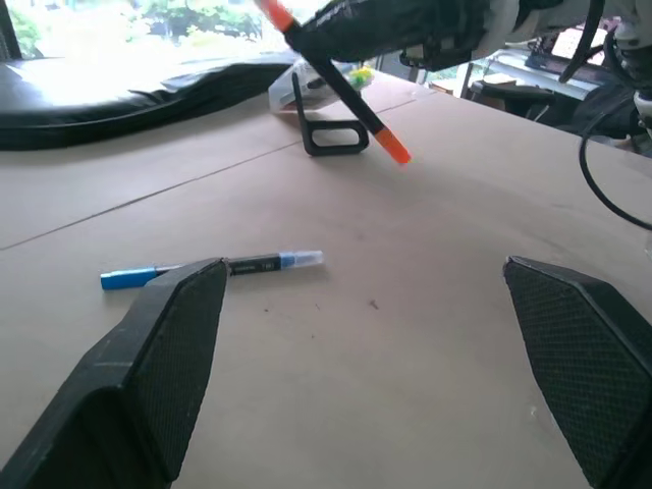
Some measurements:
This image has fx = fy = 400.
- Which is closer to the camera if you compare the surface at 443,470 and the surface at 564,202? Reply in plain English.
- The surface at 443,470 is closest.
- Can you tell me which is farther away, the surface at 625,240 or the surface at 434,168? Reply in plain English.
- It would be the surface at 434,168.
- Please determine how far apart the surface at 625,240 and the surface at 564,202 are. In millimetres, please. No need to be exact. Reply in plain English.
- I'd say 67 millimeters.
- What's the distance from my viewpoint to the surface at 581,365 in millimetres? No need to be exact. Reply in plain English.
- 72 millimeters from the camera.
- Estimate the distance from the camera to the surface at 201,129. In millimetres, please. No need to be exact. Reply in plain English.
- I'd estimate 432 millimeters.
